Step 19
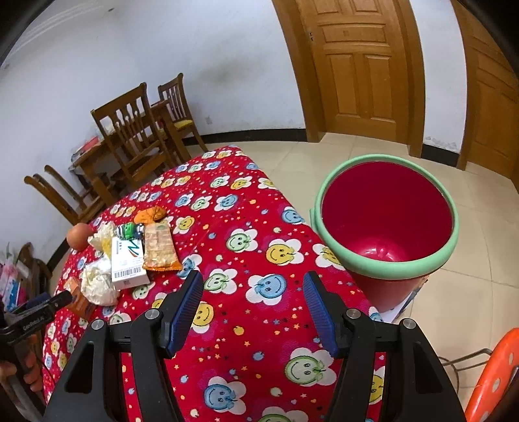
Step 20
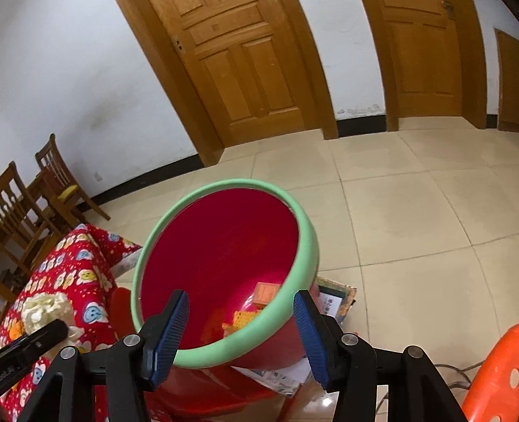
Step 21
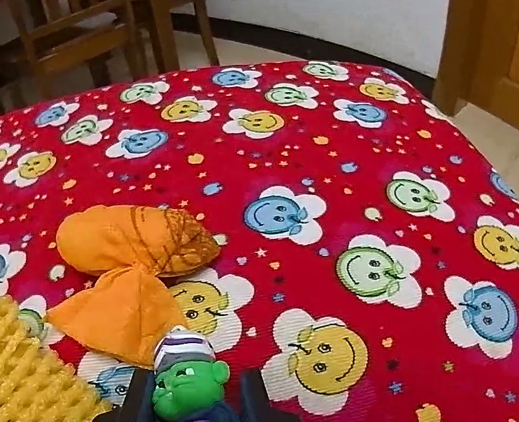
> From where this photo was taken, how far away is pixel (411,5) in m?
1.306 meters
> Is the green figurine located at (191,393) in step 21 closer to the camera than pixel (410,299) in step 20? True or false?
true
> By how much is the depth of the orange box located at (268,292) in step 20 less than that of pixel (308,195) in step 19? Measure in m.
0.718 meters
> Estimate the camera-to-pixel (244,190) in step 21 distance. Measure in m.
0.193 meters
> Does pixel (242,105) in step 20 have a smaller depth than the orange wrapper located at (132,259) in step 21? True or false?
false
